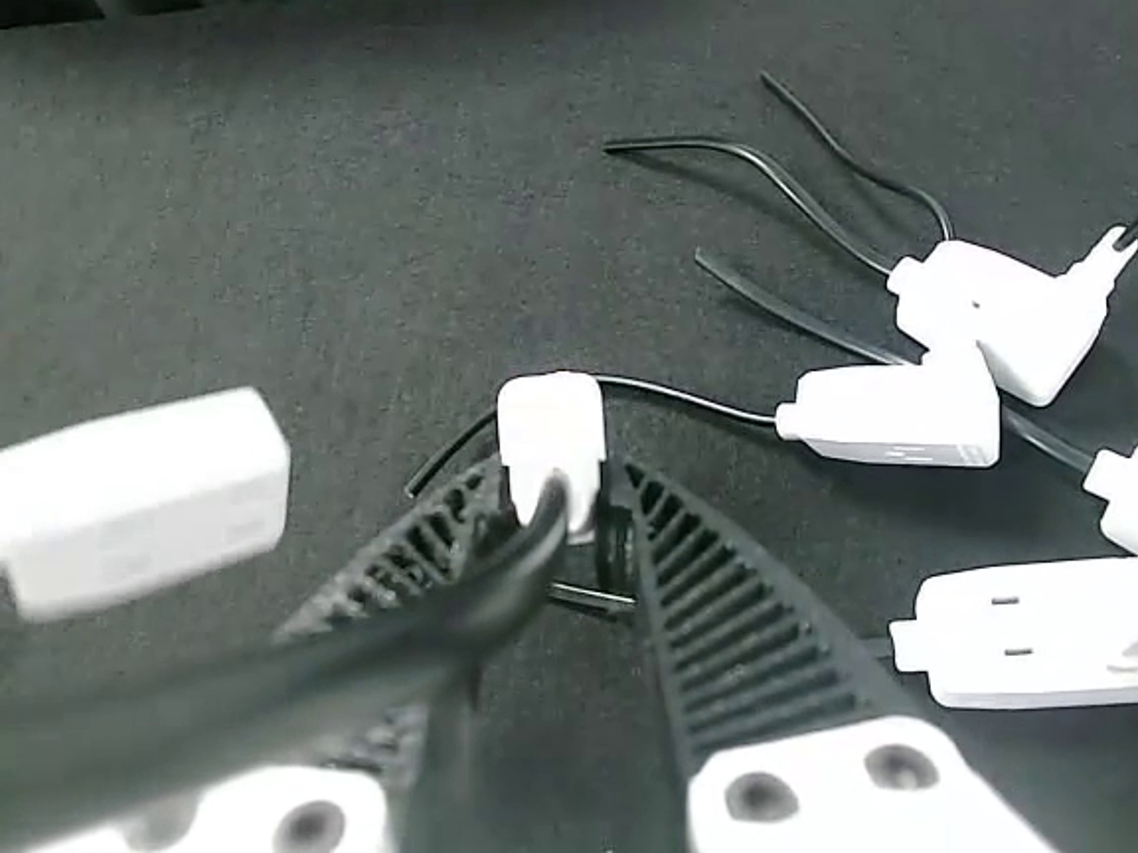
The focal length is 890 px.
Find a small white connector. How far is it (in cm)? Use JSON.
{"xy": [1059, 634], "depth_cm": 19.7}
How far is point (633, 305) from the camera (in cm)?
30.0
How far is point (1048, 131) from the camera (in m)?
0.293
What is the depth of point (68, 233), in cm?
39.6
